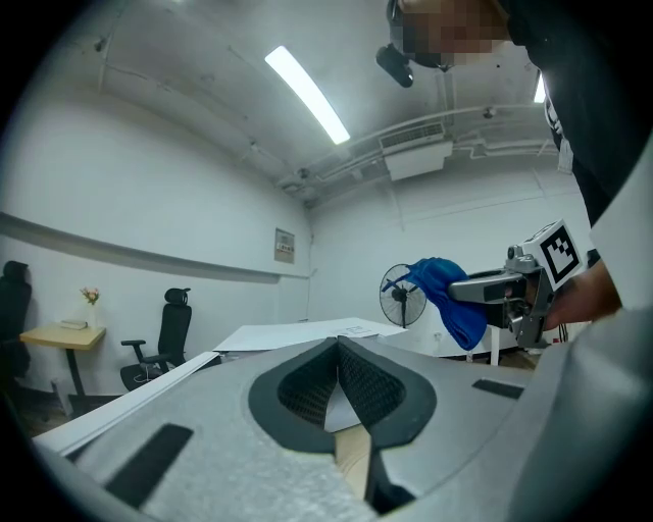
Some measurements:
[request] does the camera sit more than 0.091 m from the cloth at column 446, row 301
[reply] Yes
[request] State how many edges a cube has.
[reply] A cube has 12 edges.
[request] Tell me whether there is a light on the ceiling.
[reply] Yes, there is a bright light on the ceiling.
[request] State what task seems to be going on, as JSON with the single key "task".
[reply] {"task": "handling a piece of fabric with hand-held grippers"}
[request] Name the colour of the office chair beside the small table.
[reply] The office chair is black.
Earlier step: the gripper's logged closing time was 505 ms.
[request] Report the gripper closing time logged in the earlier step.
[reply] The logged gripper closing time was 505 ms.
